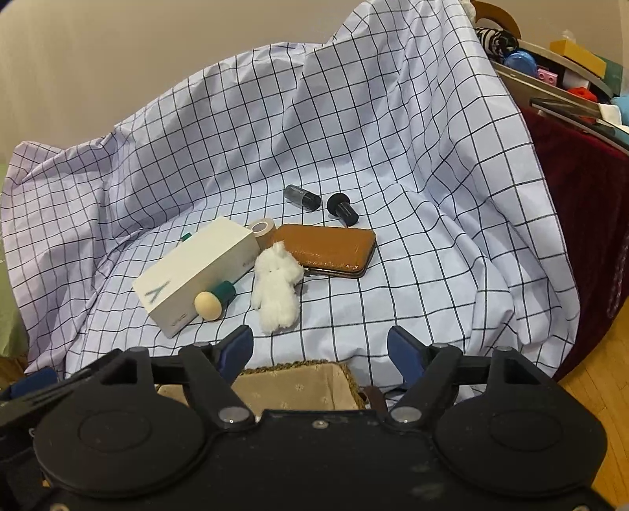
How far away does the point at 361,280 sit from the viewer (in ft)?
1.15

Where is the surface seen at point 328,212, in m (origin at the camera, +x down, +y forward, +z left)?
(-0.072, 0.458, -0.011)

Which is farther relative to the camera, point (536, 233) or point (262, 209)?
point (262, 209)

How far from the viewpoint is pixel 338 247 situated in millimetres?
380

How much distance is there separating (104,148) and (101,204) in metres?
0.13

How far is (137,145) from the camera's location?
0.46m

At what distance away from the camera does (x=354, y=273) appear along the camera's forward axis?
351 mm

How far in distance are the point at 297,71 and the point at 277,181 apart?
0.22m

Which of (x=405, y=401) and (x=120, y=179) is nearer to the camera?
(x=405, y=401)

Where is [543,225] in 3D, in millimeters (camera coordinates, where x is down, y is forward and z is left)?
(-33, 229, -219)

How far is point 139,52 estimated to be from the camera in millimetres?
401

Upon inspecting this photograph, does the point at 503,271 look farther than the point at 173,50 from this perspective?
No

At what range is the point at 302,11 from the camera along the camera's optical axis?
416 millimetres

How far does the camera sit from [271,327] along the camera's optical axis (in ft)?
1.01

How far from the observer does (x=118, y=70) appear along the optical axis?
0.41 metres

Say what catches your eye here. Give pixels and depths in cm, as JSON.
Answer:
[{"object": "tape roll", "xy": [262, 228], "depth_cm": 44.5}]

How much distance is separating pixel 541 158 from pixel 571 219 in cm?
7.2

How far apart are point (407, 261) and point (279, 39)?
18.93 inches
